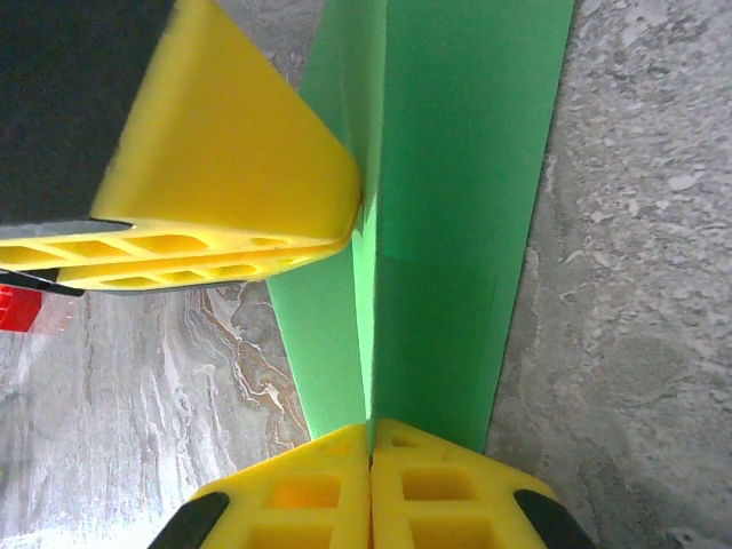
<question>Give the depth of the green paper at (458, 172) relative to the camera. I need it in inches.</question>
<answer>I'd say 4.0 in.</answer>
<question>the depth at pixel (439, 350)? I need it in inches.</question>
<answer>It's 3.7 in away.</answer>
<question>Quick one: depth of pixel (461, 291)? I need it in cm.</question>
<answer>About 9.5 cm from the camera.</answer>
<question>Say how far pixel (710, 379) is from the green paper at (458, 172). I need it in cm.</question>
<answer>Just about 6.1 cm.</answer>
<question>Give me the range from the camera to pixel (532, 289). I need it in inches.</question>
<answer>Its depth is about 3.5 in.</answer>
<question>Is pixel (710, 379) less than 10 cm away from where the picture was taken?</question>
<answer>Yep.</answer>
